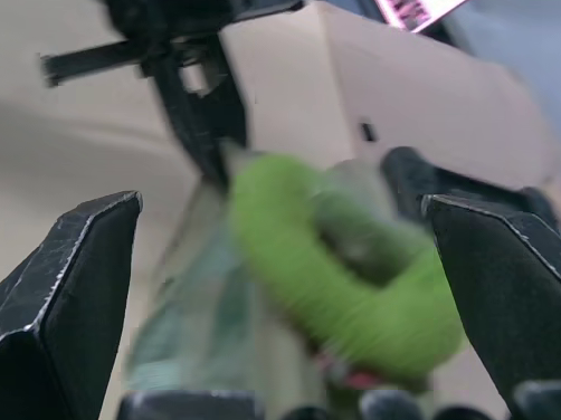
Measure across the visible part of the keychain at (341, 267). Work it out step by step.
Actual size ≈ 3.6 cm
Opposite edges: (302, 329), (379, 210)
Apparent size = √((379 − 302)² + (329 − 210)²) = 142 px
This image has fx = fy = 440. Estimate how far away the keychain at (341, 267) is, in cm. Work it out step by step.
Distance = focal length × actual size / apparent size = 440 × 3.6 / 142 = 11.2 cm
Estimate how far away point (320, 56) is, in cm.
54.4
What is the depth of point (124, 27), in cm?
18.6
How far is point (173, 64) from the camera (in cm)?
18.2
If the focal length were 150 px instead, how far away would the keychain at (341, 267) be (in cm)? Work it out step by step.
Distance = focal length × actual size / apparent size = 150 × 3.6 / 142 = 3.8 cm
